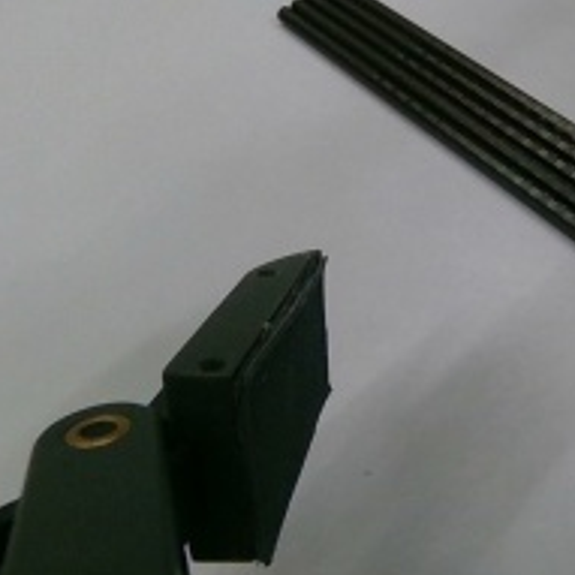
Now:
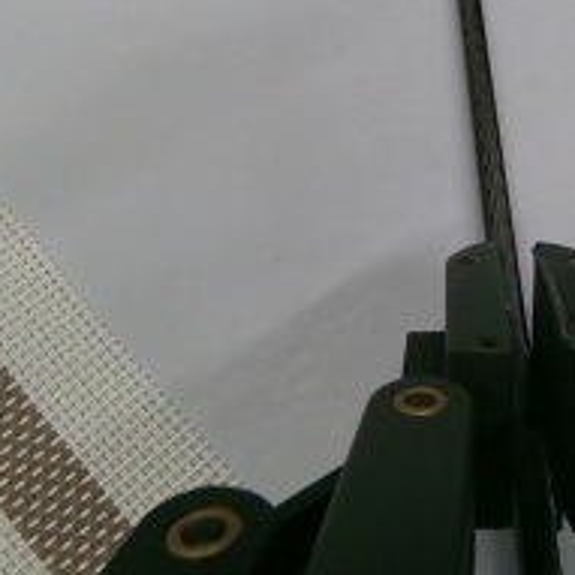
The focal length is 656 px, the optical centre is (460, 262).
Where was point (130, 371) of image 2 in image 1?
out of view
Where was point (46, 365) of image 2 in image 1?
out of view
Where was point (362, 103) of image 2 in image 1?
[96, 300]
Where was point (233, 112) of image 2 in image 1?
out of view
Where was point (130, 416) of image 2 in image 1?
out of view
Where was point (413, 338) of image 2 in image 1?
on the gripper
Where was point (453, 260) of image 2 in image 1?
on the gripper
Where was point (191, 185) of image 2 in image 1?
out of view
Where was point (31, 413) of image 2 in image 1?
out of view
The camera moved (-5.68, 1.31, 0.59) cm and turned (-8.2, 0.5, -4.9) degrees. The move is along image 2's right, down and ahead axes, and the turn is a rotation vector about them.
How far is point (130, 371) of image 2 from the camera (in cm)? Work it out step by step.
Match in image 1: out of view, so can't triangulate
Depth by eye: about 10.3 cm
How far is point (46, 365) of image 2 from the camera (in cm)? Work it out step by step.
Match in image 1: out of view, so can't triangulate
Depth by eye: about 10.2 cm
